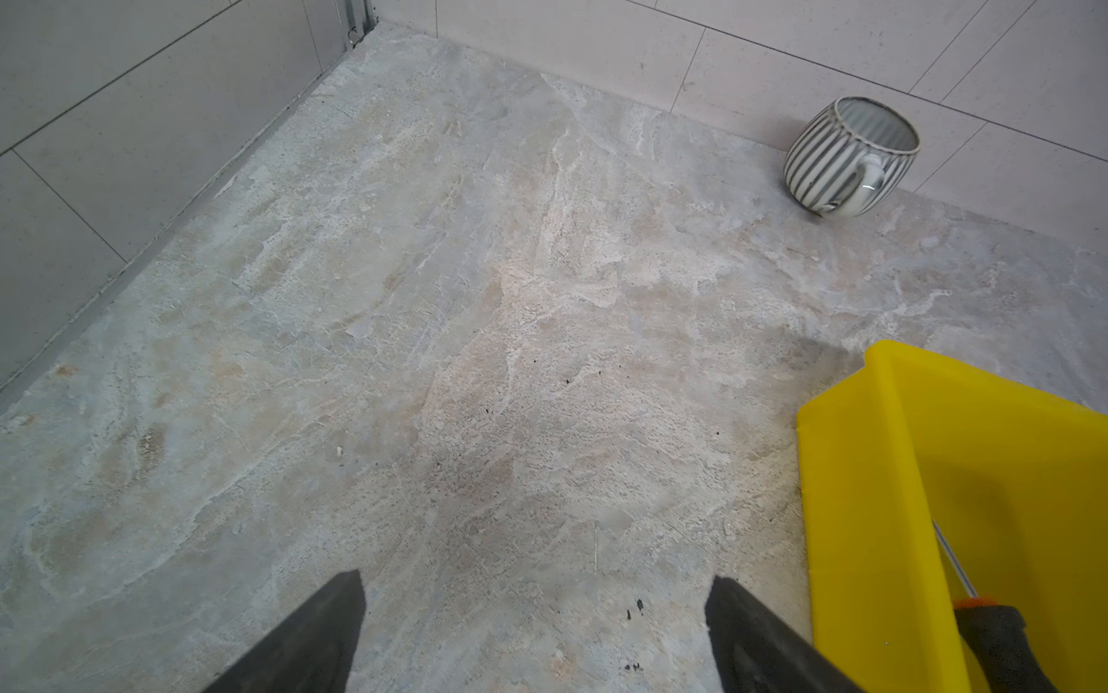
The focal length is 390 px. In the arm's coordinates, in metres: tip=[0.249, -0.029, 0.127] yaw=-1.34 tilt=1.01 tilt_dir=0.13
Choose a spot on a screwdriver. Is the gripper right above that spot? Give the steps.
Screwdriver: pixel (990, 624)
Going straight down, the gripper lands at: (497, 599)
Gap right in the picture ≈ 0.253 m
Gap up in the picture ≈ -0.011 m
Picture right, in the arm's axes = (cos(yaw), sin(yaw)) = (cos(-1.34), sin(-1.34)) = (0.229, -0.973)
Picture up, in the arm's axes = (-sin(yaw), cos(yaw)) = (0.973, 0.229)
Move = gap right × picture right + gap up × picture up = 0.253 × (0.229, -0.973) + (-0.011) × (0.973, 0.229) = (0.047, -0.249) m
Target = tip + move = (0.249, -0.029) + (0.047, -0.249) = (0.296, -0.278) m
Length of the move = √(0.047² + (-0.249)²) = 0.253 m
Lined up (within 0.02 m)? 0.253 ≥ 0.02, so no
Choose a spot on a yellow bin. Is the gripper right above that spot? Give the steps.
Yellow bin: pixel (925, 439)
Going straight down, the gripper lands at: (497, 599)
Gap right in the picture ≈ 0.284 m
Gap up in the picture ≈ 0.087 m
Picture right, in the arm's axes = (cos(yaw), sin(yaw)) = (cos(-1.34), sin(-1.34)) = (0.229, -0.973)
Picture up, in the arm's axes = (-sin(yaw), cos(yaw)) = (0.973, 0.229)
Move = gap right × picture right + gap up × picture up = 0.284 × (0.229, -0.973) + 0.087 × (0.973, 0.229) = (0.150, -0.256) m
Target = tip + move = (0.249, -0.029) + (0.150, -0.256) = (0.399, -0.285) m
Length of the move = √(0.150² + (-0.256)²) = 0.297 m
Lined up (within 0.02 m)? 0.297 ≥ 0.02, so no
